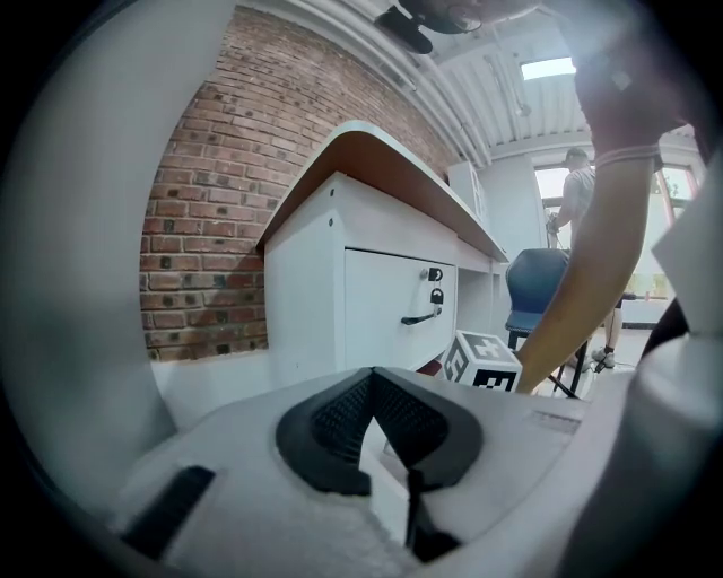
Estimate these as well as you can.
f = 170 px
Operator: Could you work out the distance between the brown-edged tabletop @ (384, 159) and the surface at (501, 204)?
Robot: 305.5 cm
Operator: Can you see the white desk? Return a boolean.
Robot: true
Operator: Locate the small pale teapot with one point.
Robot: I can't spot any small pale teapot.
